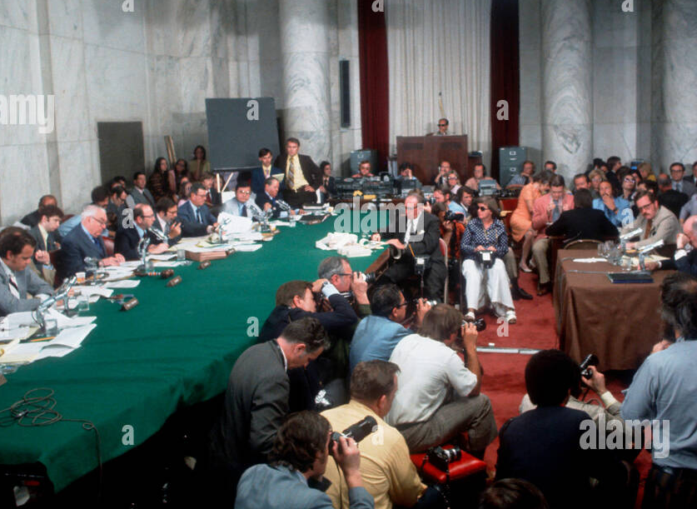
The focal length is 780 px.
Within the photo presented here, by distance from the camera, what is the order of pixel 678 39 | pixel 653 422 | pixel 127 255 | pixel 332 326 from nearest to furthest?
pixel 653 422 → pixel 332 326 → pixel 127 255 → pixel 678 39

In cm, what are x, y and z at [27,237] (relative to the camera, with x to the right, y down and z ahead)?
(-203, -11, 504)

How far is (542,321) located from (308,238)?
99.6 inches

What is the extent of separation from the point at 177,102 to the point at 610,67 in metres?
7.38

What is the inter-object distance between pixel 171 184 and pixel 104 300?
23.8ft

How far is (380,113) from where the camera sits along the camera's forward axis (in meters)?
14.5

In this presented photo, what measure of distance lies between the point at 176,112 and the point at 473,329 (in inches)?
389

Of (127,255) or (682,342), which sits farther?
(127,255)

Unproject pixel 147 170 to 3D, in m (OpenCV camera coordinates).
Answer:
(-3.20, -1.34, 12.67)

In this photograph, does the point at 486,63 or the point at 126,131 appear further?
the point at 486,63

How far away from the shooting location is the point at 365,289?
223 inches

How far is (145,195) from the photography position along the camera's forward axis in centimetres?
1095

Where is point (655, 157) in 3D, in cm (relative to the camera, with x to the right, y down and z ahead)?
(514, -162, 1294)

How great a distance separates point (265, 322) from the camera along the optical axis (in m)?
4.80

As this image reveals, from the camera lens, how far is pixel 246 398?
3.75 meters

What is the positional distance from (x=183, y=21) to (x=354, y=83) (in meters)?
3.22

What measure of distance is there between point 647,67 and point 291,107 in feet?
19.8

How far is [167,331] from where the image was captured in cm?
458

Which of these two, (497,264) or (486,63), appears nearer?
(497,264)

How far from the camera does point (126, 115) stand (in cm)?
1203

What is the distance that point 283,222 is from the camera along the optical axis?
938cm

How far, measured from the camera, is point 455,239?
344 inches

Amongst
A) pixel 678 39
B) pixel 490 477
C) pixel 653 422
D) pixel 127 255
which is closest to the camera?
pixel 653 422
